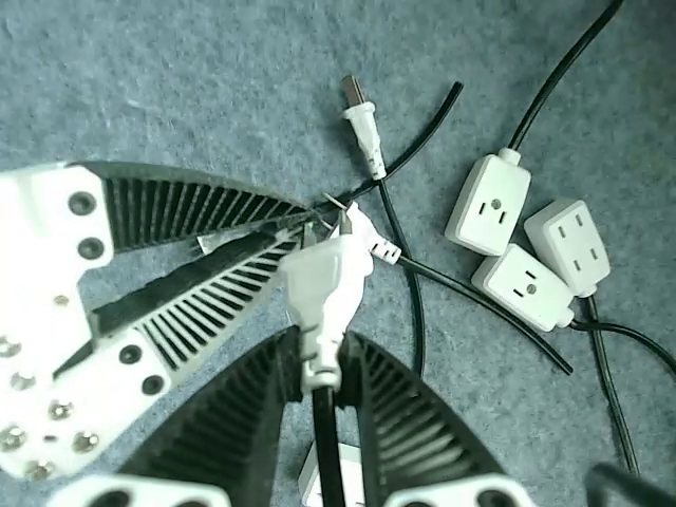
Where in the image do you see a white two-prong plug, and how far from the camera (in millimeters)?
[322,285], 117 millimeters

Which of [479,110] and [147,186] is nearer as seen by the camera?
[147,186]

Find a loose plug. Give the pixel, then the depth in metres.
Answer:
[363, 125], 0.236 metres

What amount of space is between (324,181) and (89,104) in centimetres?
11.9

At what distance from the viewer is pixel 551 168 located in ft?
0.902

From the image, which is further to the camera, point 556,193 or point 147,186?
point 556,193

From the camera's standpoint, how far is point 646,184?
0.287 m

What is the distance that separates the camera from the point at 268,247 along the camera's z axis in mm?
157

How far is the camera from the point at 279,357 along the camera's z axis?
0.109 metres

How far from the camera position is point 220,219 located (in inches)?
5.78

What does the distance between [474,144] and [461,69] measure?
4.1 cm

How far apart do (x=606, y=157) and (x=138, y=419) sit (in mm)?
296

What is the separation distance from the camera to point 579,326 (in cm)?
27.3

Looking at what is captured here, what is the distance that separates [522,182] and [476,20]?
0.306 feet

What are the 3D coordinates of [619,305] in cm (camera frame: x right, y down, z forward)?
(16.2, 3.1, 28.8)

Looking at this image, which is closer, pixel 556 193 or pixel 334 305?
pixel 334 305

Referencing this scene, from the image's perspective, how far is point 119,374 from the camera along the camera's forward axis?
0.404 feet

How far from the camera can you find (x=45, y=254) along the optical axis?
0.110m

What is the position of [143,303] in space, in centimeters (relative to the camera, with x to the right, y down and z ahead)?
(-5.7, 1.4, 13.2)
